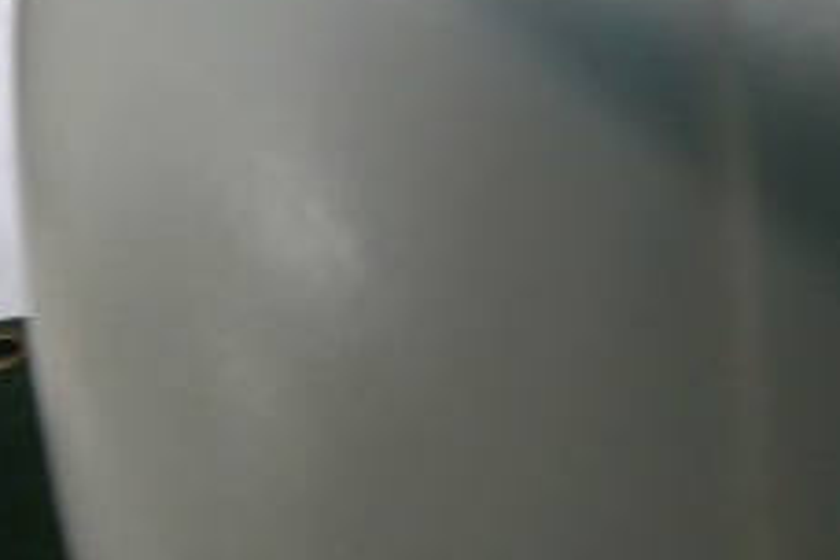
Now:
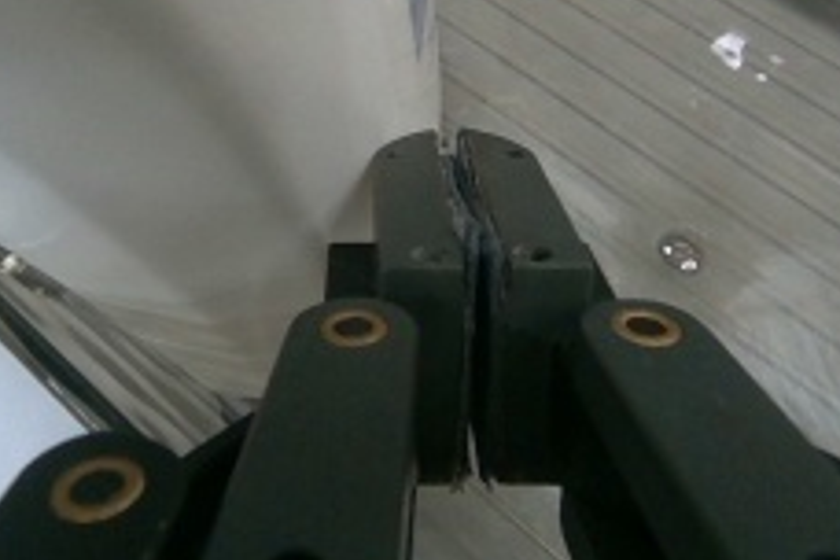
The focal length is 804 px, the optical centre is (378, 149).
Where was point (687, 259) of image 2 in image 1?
out of view
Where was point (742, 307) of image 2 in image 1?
out of view
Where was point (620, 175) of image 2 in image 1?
out of view
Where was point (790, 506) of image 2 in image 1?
on the gripper
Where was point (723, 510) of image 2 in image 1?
on the gripper
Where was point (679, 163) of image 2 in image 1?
out of view
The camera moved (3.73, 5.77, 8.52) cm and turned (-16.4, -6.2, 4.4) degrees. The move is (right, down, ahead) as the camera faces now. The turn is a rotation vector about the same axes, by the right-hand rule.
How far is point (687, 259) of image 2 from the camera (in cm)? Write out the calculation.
Same point in image 1: out of view, so can't triangulate
Depth by eye ≈ 15.3 cm
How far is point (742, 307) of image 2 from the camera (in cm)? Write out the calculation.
Same point in image 1: out of view, so can't triangulate
Depth by eye ≈ 14.9 cm
